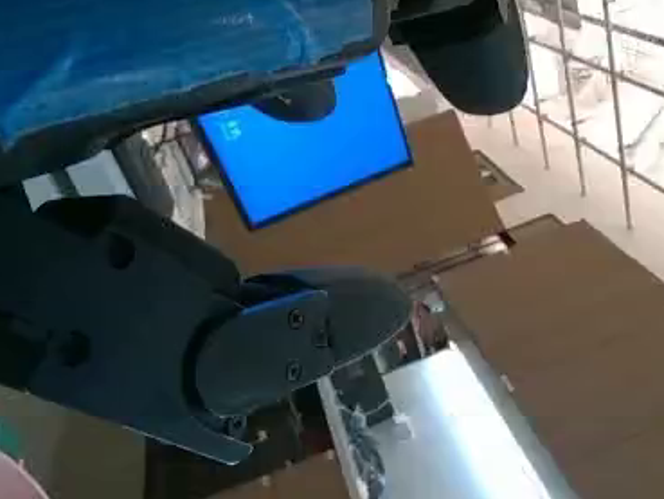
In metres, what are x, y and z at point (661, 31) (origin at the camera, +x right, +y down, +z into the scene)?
(1.755, -1.162, 3.611)

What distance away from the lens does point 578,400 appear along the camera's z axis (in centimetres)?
258.8

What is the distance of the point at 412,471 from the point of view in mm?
2765

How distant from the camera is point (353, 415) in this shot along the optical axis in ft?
9.75

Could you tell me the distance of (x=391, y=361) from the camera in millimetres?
3370

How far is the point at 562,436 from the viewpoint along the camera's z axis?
246.7 centimetres

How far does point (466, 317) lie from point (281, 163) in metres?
2.02

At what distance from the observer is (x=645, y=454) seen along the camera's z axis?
2298 millimetres

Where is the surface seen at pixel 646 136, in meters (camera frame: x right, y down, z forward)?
(1.836, -0.661, 3.967)

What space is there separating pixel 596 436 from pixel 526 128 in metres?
3.22

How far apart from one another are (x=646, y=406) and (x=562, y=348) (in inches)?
17.99

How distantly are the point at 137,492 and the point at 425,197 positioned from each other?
1.63 m

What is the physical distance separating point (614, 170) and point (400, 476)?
2.59 meters

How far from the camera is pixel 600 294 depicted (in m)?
3.09

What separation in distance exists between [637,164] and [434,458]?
2.37m

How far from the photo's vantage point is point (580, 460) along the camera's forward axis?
2354mm

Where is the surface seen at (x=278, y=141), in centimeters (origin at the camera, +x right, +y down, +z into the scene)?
(-10.0, -20.5, 135.2)

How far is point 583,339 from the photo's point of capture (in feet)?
9.39
